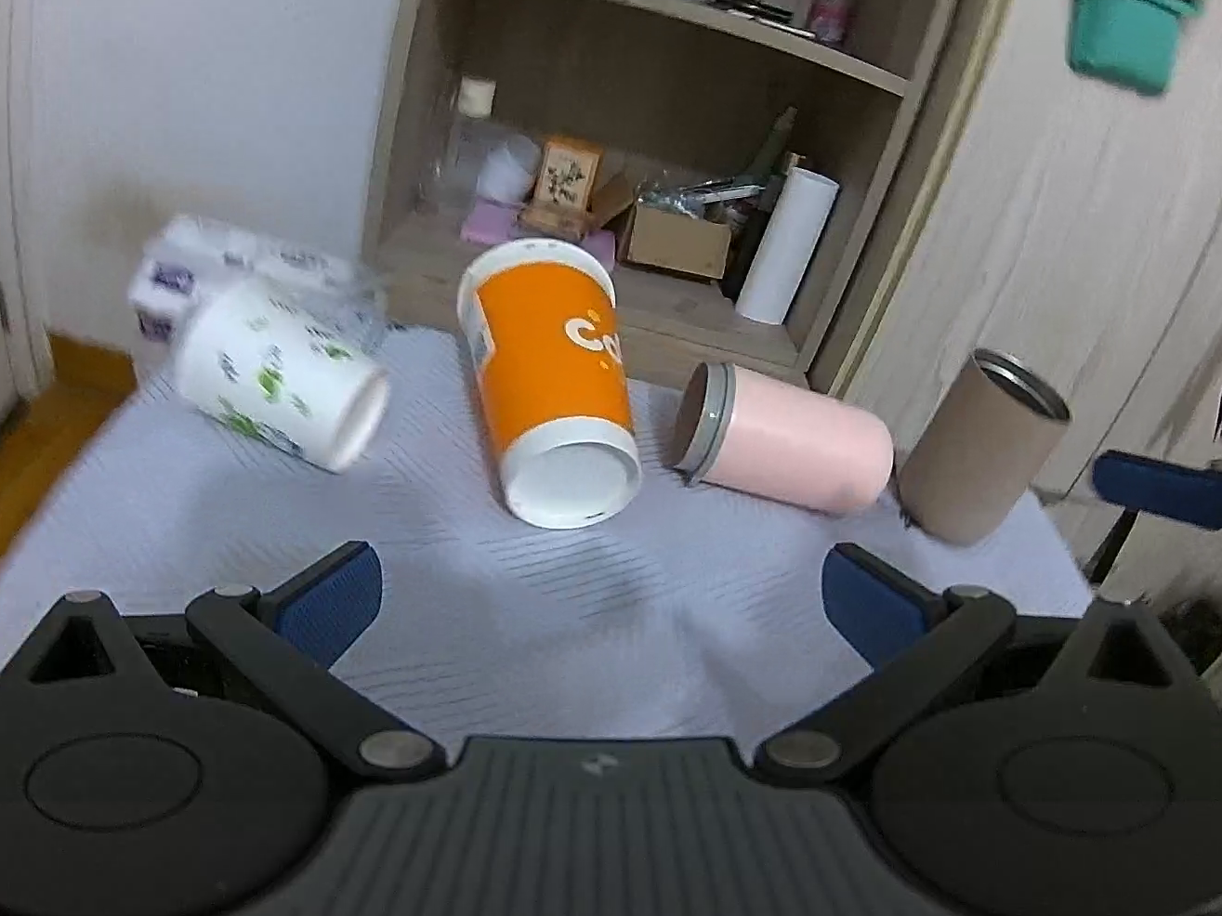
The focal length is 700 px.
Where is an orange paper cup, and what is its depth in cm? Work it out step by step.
Position in the image: (537, 314)
Edges: (482, 400), (621, 365)
Apparent size = sqrt((621 - 482)^2 + (400 - 365)^2) = 143 px
Physical size: about 6.7 cm
Depth = focal length * physical size / apparent size = 700 * 6.7 / 143 = 32.8 cm
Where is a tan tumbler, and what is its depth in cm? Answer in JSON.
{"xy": [1002, 419], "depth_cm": 33.5}
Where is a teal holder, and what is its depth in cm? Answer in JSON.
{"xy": [1131, 29], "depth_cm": 42.2}
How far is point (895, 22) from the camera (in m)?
0.613
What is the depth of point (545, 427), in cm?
28.4
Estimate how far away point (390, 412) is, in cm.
34.5
